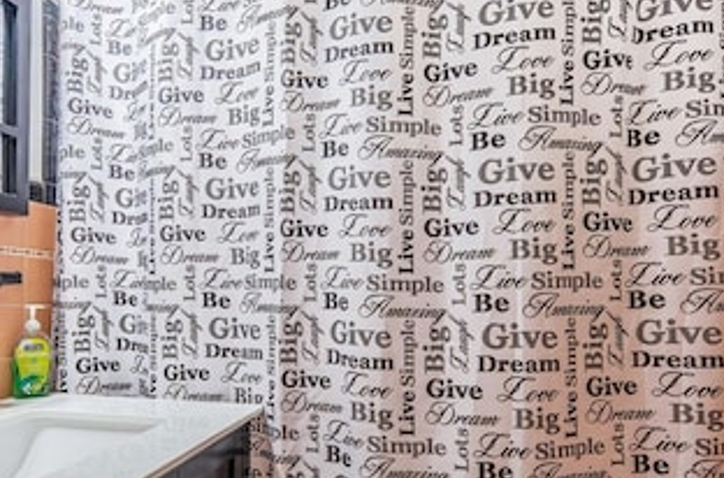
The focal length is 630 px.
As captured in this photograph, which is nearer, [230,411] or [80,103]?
[230,411]

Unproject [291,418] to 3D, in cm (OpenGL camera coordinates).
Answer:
(-16, -39, -132)

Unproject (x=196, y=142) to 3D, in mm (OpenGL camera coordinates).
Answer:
(-389, 220, -1426)

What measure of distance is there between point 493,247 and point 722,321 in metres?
0.43

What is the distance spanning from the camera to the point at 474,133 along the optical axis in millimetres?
1291

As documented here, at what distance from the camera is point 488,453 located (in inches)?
48.8

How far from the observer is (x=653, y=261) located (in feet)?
4.15

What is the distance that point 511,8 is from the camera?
1300 mm

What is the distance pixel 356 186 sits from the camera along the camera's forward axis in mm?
1314

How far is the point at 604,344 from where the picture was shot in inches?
49.6

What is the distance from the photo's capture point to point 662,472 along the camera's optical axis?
1246mm

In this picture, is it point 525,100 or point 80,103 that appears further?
point 80,103

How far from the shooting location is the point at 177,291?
4.63ft

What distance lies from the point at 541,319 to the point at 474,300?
0.13 meters

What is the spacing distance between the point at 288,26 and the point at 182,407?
0.85 metres

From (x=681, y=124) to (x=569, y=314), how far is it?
16.2 inches

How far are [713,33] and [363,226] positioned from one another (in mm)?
738

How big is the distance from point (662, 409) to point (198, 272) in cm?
99

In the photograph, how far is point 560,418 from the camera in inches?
49.1

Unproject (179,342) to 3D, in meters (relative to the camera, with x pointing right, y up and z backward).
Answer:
(-0.43, -0.24, -1.40)
